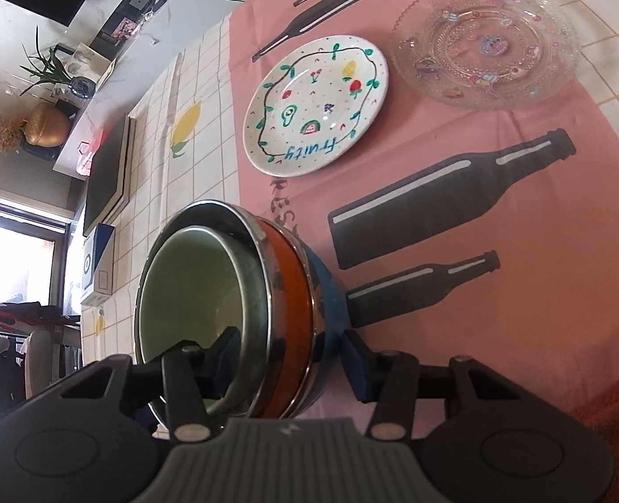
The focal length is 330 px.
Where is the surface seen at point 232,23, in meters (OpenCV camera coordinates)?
(-0.111, -0.346, 0.410)

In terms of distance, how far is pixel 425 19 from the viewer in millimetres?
218

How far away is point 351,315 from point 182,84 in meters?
0.443

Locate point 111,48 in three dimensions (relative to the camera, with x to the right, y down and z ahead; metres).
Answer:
(-1.152, -1.221, 1.450)

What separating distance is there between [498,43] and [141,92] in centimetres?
191.0

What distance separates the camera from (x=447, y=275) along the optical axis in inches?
6.99

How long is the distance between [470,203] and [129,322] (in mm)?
395

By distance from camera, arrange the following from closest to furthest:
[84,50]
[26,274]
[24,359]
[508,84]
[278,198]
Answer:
[508,84] < [278,198] < [24,359] < [84,50] < [26,274]

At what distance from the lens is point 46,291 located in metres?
1.918

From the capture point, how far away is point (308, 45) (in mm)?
273

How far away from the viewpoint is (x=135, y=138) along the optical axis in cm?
50.8

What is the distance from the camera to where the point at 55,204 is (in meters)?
1.984

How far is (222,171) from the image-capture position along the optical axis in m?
0.321

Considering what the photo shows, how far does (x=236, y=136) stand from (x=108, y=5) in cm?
180.6

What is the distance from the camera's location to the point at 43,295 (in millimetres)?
1931

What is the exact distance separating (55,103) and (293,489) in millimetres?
2543

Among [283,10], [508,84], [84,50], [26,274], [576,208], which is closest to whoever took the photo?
[576,208]

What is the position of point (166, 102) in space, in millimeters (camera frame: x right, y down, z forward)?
(-228, -243, 465)

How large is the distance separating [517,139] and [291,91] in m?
0.198

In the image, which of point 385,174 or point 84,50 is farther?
point 84,50

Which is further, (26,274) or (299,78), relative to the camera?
(26,274)

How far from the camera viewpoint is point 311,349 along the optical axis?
12.5 centimetres

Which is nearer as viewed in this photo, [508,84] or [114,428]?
[114,428]
